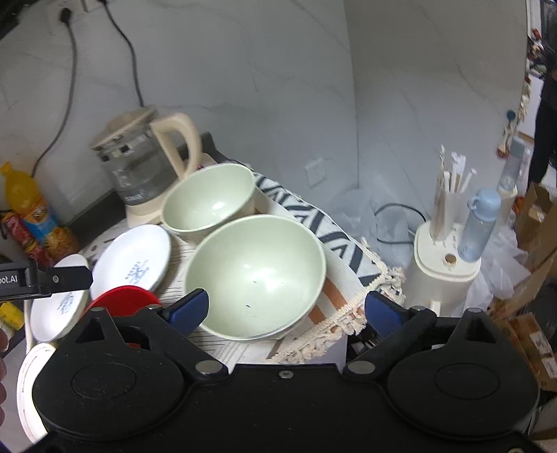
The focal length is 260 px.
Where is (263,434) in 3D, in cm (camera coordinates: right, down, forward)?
(-0.4, 3.7, 3.7)

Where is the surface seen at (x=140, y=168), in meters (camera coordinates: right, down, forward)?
(-0.259, -0.112, 0.401)

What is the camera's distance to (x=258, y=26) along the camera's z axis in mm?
531

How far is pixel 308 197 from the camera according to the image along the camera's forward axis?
100.7 cm

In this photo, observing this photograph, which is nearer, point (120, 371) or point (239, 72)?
point (120, 371)

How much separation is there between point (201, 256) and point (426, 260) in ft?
1.829

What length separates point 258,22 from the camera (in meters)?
0.523

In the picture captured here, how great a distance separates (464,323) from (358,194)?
105.4cm

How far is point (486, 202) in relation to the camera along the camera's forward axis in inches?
16.90

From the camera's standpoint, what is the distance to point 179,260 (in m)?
0.395

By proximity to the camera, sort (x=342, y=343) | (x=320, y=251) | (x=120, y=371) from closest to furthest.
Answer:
(x=120, y=371), (x=320, y=251), (x=342, y=343)

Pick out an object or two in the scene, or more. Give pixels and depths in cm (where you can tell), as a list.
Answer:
- glass kettle [139, 170]
- patterned cloth [348, 250]: 34.5 cm

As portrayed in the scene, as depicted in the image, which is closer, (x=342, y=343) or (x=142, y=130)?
(x=342, y=343)

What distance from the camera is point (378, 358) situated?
0.197 feet

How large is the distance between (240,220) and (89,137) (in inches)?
18.36

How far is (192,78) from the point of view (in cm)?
52.5

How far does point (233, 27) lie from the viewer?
0.497 m

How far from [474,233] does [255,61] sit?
710 mm
